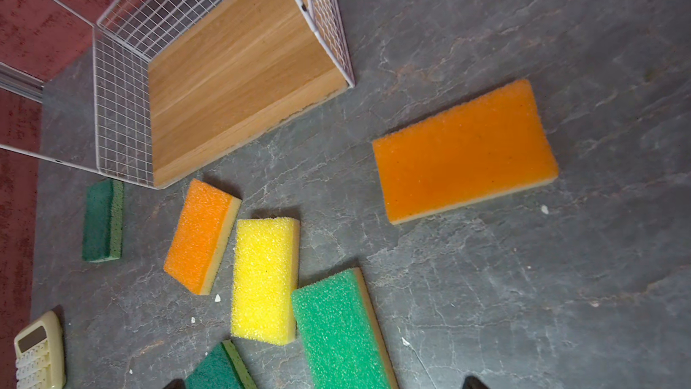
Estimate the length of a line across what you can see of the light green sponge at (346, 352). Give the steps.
Physical size ≈ 7.1 cm
Edges: (308, 365), (384, 341)
Apparent size = sqrt((384 - 308)^2 + (365 - 341)^2) = 80 px
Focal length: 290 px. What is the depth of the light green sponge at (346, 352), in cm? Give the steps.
Distance = focal length * physical size / apparent size = 290 * 7.1 / 80 = 25.7 cm
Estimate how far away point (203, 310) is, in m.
0.35
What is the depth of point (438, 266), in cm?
23.2
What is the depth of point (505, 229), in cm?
21.3
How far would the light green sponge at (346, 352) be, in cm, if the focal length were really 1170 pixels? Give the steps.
Distance = focal length * physical size / apparent size = 1170 * 7.1 / 80 = 103.8 cm
